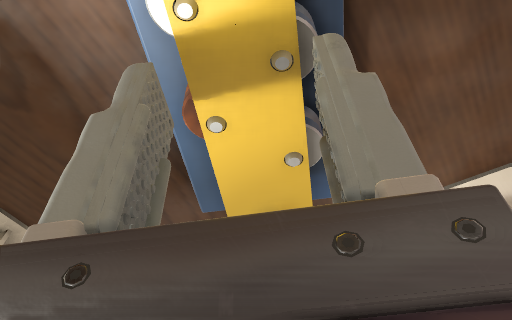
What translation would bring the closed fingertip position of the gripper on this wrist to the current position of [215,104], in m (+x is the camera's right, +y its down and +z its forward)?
(-0.011, 0.005, 0.023)

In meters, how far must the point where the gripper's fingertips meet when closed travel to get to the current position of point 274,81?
0.02

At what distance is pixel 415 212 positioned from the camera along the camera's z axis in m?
0.06

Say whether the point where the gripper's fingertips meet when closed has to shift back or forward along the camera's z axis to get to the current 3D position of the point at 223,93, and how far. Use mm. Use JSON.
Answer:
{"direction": "forward", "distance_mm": 20}

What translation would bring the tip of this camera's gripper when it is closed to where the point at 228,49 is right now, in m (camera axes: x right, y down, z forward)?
(-0.004, -0.014, 0.007)

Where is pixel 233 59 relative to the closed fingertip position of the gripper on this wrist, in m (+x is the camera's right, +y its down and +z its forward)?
(-0.002, -0.011, 0.009)

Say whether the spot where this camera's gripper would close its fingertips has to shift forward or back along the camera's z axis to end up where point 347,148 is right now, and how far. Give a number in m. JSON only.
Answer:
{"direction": "back", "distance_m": 0.057}

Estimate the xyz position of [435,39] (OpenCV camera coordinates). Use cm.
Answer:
(9.1, -6.1, 20.7)

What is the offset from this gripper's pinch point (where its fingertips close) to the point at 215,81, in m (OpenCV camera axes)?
(-0.010, -0.004, 0.016)

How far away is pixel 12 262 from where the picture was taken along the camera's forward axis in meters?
0.07

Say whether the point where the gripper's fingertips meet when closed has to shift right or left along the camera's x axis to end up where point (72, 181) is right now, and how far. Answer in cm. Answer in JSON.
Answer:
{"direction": "left", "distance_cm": 3.8}

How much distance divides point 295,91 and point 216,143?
0.144ft

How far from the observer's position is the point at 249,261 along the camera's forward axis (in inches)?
2.45

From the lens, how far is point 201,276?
62mm

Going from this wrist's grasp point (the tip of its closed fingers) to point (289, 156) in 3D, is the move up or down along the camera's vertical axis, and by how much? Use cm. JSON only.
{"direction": "down", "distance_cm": 2.7}

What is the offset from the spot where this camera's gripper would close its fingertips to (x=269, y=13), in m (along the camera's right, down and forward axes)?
(0.011, -0.025, -0.002)

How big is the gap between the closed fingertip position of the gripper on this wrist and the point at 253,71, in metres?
0.02

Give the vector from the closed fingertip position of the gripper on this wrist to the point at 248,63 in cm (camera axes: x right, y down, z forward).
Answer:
(0.4, -1.0, 1.1)

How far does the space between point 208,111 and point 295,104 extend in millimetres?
37

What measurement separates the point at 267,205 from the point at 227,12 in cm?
10.4
